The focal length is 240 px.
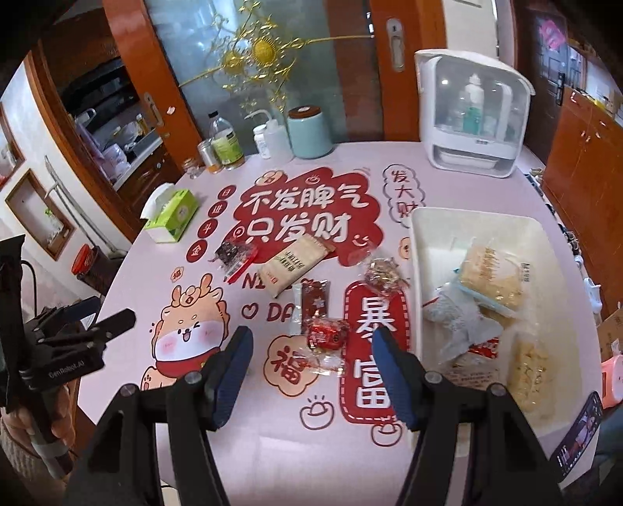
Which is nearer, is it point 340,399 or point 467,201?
point 340,399

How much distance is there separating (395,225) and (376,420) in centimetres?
32.8

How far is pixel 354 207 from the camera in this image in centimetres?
46.5

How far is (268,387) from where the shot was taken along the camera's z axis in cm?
29.7

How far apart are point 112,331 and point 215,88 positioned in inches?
29.48

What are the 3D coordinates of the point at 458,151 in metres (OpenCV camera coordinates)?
(0.338, -0.270, 0.428)

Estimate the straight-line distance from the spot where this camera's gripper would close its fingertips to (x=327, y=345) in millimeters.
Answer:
177

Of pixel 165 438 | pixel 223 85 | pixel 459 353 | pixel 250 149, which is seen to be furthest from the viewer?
pixel 250 149

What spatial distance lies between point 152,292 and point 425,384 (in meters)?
0.547

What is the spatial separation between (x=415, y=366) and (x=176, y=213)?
1.942 ft

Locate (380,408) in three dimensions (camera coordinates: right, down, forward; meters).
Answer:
(0.086, 0.177, 0.255)

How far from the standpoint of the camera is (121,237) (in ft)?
3.864

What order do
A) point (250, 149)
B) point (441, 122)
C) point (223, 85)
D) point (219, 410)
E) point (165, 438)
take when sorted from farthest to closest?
point (250, 149), point (223, 85), point (441, 122), point (165, 438), point (219, 410)

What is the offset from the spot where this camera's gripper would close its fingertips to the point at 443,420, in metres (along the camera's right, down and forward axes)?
(0.039, 0.010, -0.076)

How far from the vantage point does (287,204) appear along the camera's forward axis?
1.676 feet

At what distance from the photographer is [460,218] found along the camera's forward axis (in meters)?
0.305

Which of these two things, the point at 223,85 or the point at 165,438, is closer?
the point at 165,438

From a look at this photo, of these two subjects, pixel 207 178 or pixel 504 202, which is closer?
pixel 504 202

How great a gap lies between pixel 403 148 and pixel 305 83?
339 mm

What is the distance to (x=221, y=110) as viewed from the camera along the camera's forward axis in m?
0.610

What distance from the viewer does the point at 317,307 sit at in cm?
34.3

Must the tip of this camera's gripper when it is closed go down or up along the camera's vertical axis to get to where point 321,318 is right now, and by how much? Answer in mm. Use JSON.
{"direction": "down", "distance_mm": 34}

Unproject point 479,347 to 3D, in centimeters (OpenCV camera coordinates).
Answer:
(22.3, 10.6, 24.6)

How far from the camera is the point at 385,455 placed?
8.49 inches

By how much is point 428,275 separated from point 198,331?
1.287 feet

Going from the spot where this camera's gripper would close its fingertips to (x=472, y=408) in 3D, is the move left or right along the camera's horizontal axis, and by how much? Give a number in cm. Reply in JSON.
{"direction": "right", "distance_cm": 5.5}

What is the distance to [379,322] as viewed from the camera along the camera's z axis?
323 mm
